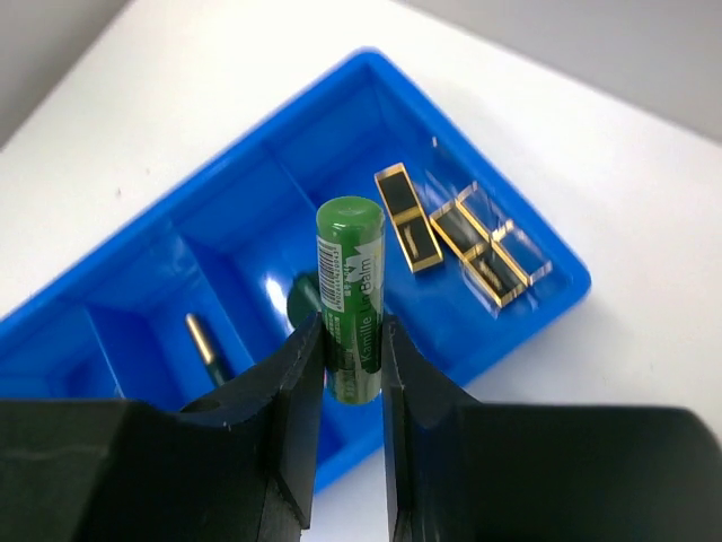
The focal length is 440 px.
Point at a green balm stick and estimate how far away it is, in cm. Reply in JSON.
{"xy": [350, 223], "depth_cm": 11.0}
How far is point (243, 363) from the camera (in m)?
0.317
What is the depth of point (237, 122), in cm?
38.4
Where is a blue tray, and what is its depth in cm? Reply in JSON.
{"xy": [219, 251], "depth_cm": 32.8}
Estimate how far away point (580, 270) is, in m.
0.212
